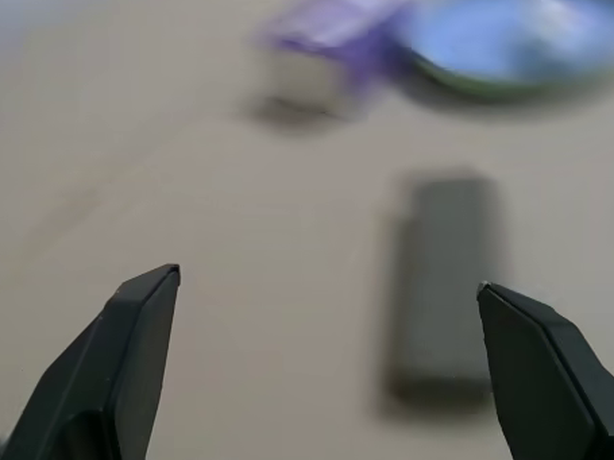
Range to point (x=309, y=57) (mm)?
456 mm, roughly.
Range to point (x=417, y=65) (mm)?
495 mm, roughly.
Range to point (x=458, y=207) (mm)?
362 mm, roughly.
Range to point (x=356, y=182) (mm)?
406 mm, roughly.
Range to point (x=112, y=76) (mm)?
641 mm, roughly.
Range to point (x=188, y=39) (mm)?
661 mm, roughly.
